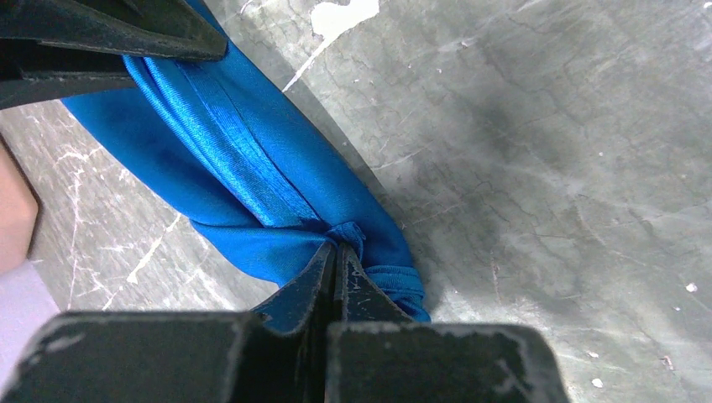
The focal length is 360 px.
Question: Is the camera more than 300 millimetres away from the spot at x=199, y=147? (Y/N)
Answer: N.

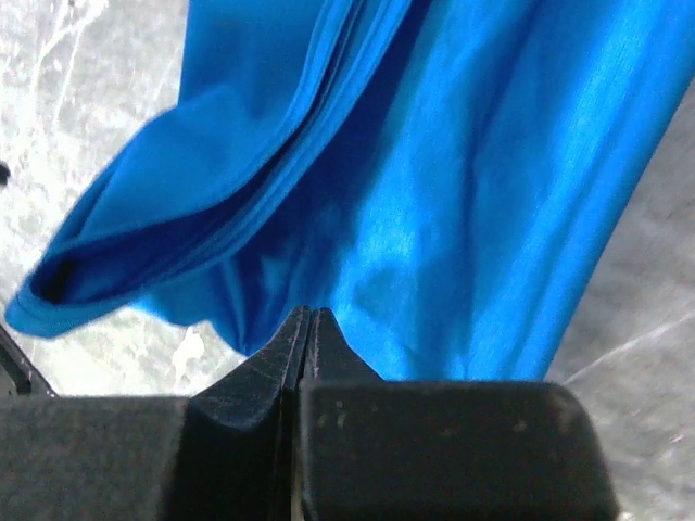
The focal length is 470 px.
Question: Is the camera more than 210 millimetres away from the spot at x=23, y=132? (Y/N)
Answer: Y.

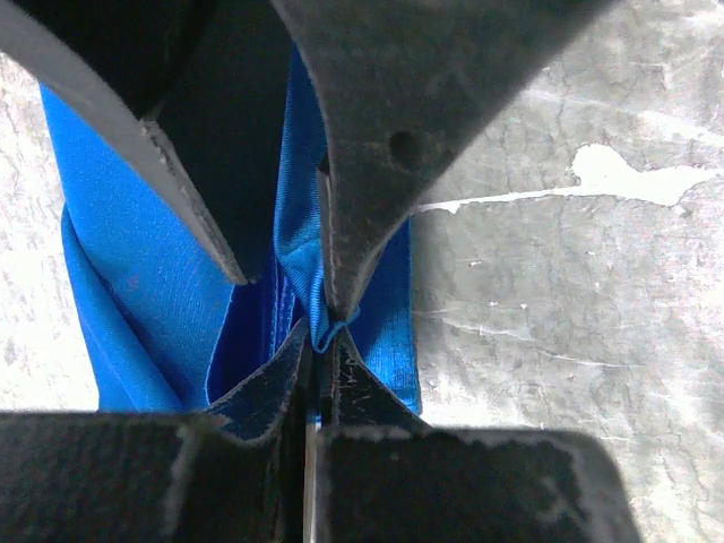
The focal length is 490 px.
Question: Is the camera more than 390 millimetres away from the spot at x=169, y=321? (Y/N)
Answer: N.

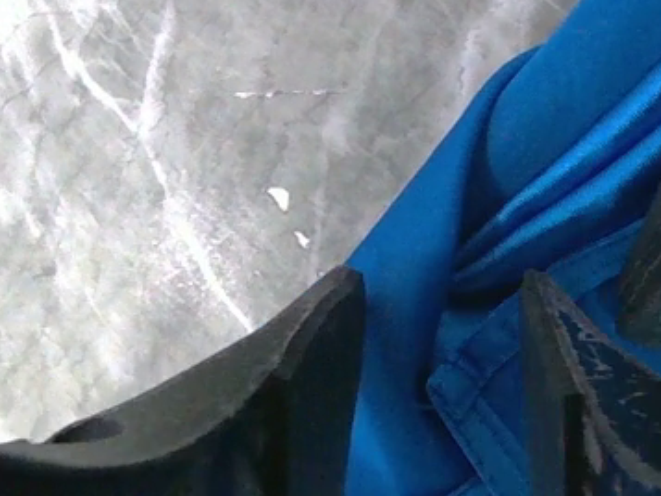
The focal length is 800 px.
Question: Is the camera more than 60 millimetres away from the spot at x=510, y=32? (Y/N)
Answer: Y.

